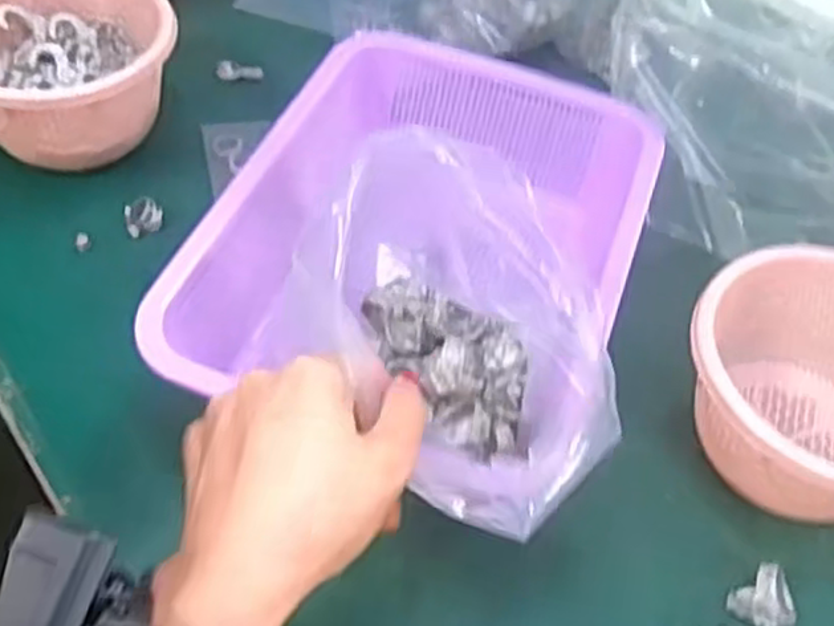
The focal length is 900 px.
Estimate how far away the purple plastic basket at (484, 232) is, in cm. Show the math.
Edges: (186, 237), (614, 443)
Actual size ≈ 28.7 cm
Size in pixels = sqrt((614 - 186)^2 + (443 - 237)^2) = 475 px
Depth = focal length * actual size / size in pixels = 900 * 28.7 / 475 = 54.4 cm
